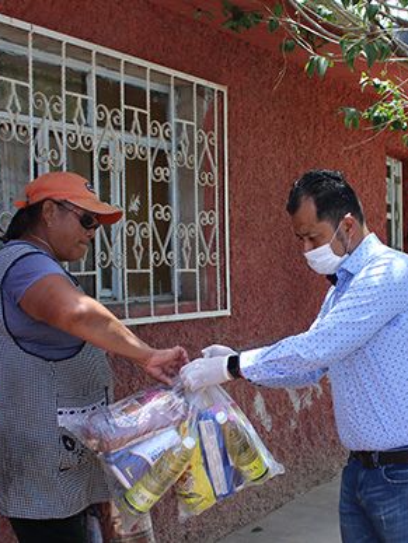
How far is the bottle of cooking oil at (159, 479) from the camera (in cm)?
247.7
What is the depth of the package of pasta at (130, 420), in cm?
252.1
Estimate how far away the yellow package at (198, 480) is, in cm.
252.9
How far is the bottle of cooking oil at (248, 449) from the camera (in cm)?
259.2
